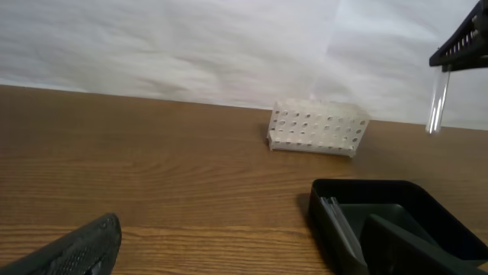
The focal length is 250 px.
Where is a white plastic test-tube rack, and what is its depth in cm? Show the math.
Location: (321, 127)
Opposite edges: (270, 123), (363, 131)
Span in pixels = √((363 − 270)² + (131 − 123)²) = 93 px
Real span ≈ 19.2 cm
Distance from the camera = focal length × real span ÷ span in pixels = 250 × 19.2 ÷ 93 = 51.6 cm
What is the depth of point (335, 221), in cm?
29.4
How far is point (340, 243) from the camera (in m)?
0.273
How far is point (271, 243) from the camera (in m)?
0.304
